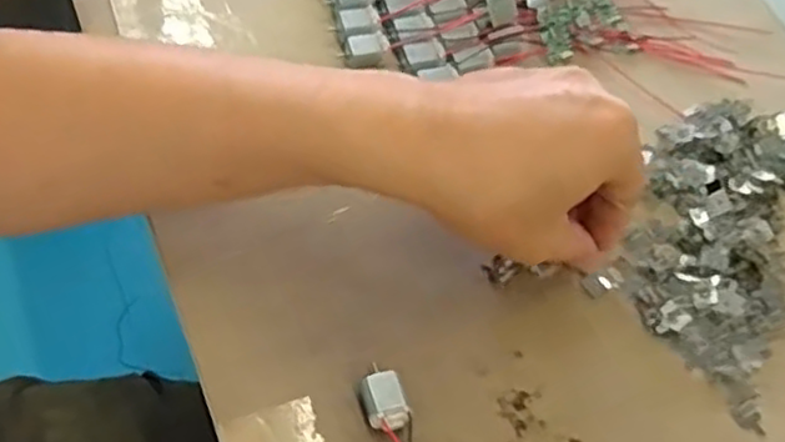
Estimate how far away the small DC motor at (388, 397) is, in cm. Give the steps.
Edges: (373, 370), (394, 433)
Real span ≈ 3.0 cm
Apparent span = √((394 − 373)² + (433 − 370)²) = 66 px
Focal length ≈ 800 px
Depth = focal length × real span / apparent span = 800 × 3.0 / 66 = 36.4 cm
